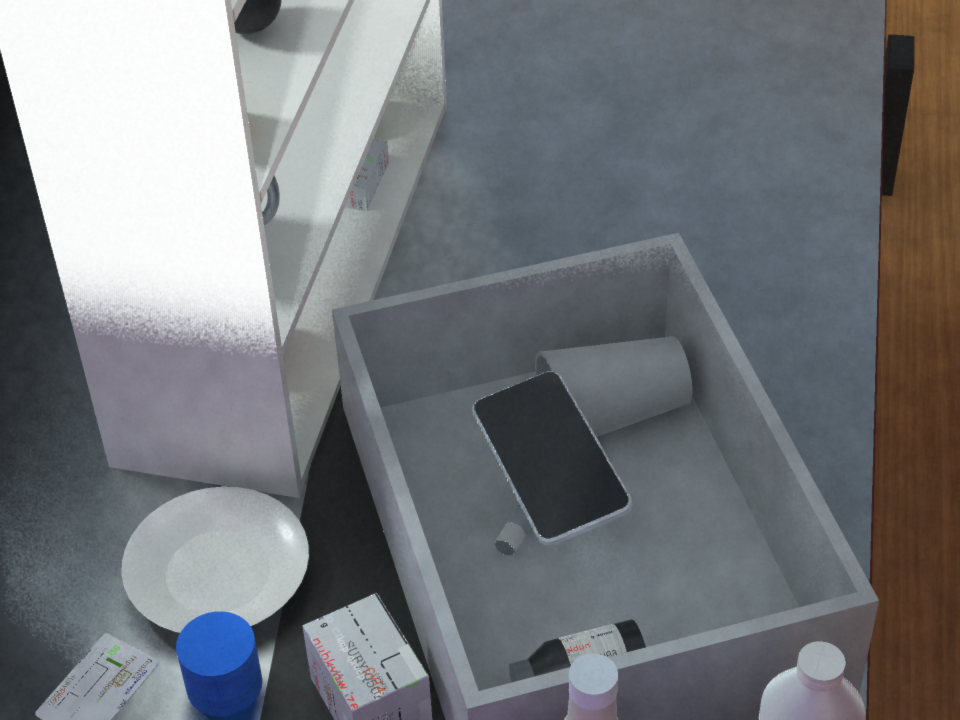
Q: Estimate the distance between the camera and the cylinder near x=219, y=663. [m] Roughly is fine. Just the number.
A: 1.4
Q: Estimate depth: the cup near x=622, y=380. [m] Roughly is fine. Just the number.
A: 1.5
Q: what is distance of the point at x=73, y=681 to the camera
[m] Roughly is fine. Just the number.
A: 1.4
Q: Which is nearer in depth, the point at x=182, y=388 or the point at x=448, y=9?
A: point at x=182, y=388
Q: Measure the cylinder near x=219, y=663 to the phone near x=551, y=458, straight line. [m] Roughly is fine. Just the number.
A: 0.3
